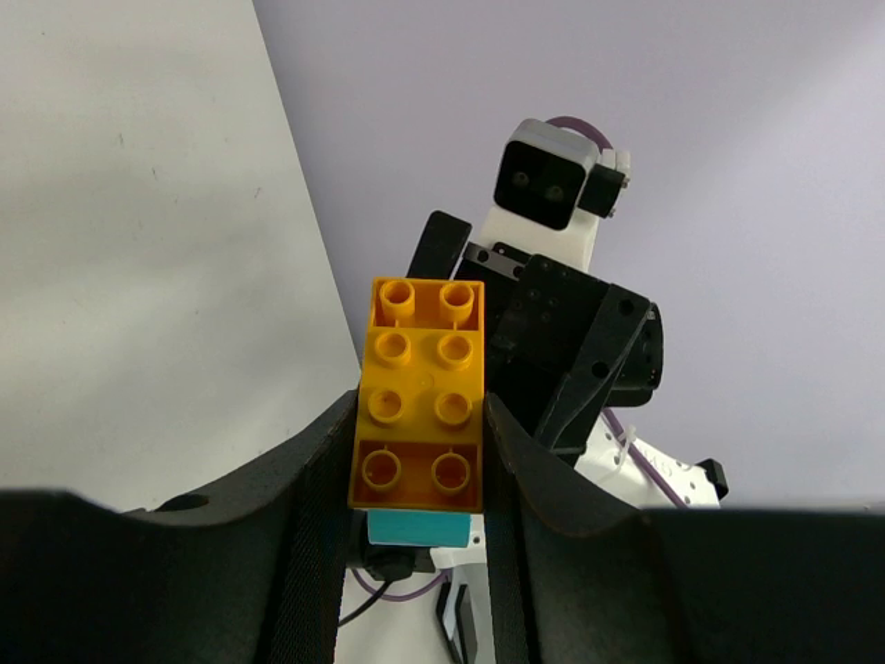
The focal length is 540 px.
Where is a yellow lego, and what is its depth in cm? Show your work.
Location: (422, 388)
Edge pixels: (415, 508), (425, 280)
Size in the image = sqrt((425 - 415)**2 + (508 - 280)**2) = 228 px
True size ~ 6.0 cm
Distance = focal length * true size / size in the image = 540 * 6.0 / 228 = 14.2 cm
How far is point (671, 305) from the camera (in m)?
0.724
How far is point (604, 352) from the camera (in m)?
0.232
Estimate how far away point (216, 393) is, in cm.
49.7
